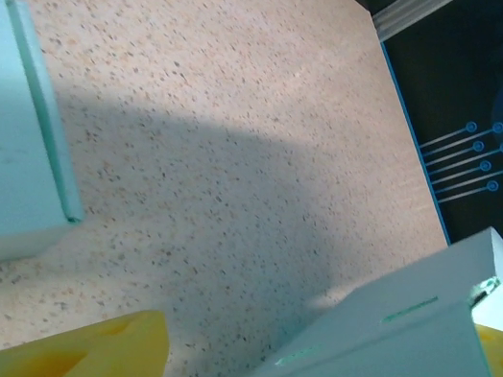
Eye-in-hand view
**Question:** Is the gripper lined up with the small teal box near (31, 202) to within 50 mm? (yes/no)
**Answer:** No.

**Question:** Along the gripper's pointing direction, how far is the fingertip plane from the small teal box? Use a full sentence.
**Answer:** In the gripper's forward direction, the gap from the tips to the small teal box measures 51 mm.

